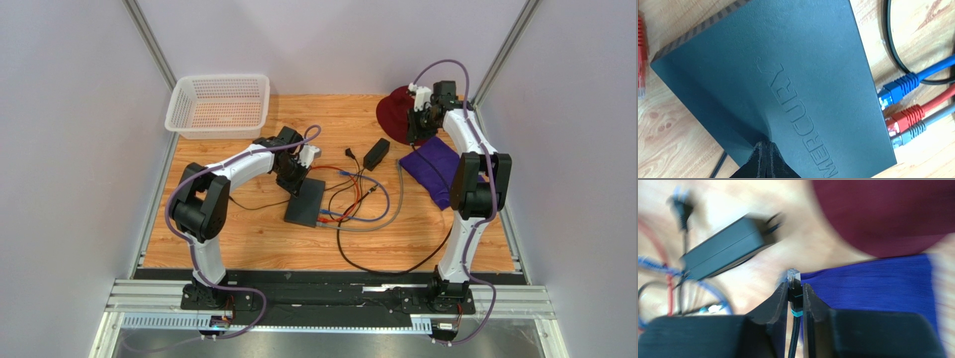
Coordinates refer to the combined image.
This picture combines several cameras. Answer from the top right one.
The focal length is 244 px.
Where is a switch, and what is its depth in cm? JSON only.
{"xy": [795, 65], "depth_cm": 13.0}
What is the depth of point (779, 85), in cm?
13.4
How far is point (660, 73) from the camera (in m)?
0.120
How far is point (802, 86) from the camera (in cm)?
13.8
